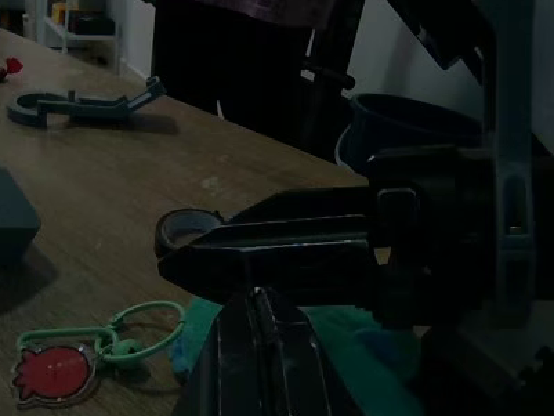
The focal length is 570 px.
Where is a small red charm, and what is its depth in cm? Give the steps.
Pixel: (53, 375)
Endpoints: (14, 375), (93, 375)
Span in the image = 93 - 14 = 79 px
True span ≈ 3.3 cm
Depth = focal length · true span / span in the image = 570 · 3.3 / 79 = 23.8 cm
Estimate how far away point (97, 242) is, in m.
0.341
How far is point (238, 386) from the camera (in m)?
0.077
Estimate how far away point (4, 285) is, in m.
0.295
